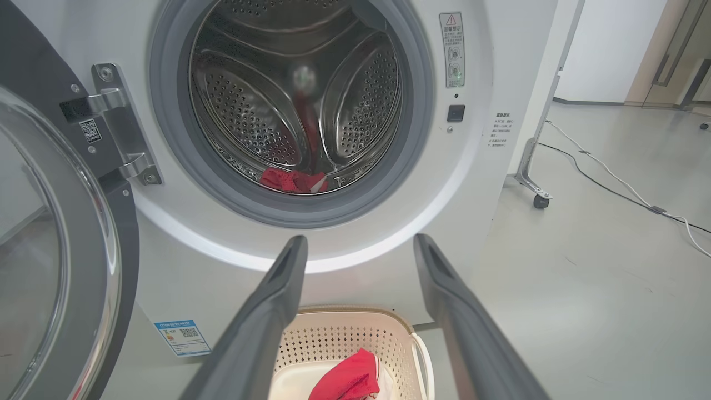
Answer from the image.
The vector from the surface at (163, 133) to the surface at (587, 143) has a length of 2125 millimeters.
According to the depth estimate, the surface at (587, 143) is 1618 millimeters from the camera.
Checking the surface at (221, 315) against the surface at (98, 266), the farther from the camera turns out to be the surface at (221, 315).
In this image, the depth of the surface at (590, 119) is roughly 2073 millimeters.
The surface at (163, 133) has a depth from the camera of 294 millimeters.
